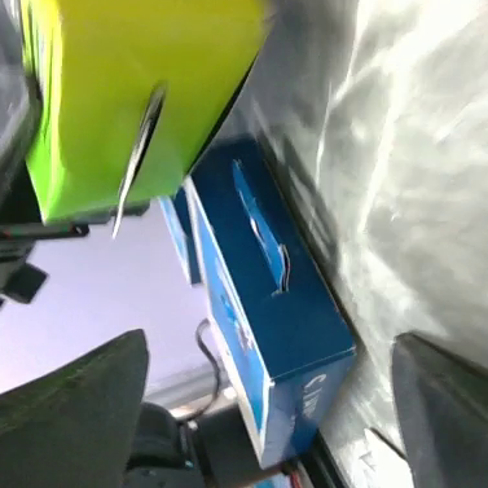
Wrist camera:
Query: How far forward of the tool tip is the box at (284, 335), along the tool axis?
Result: The approach depth from the fingertips to the box at (284, 335) is about 0.9 in.
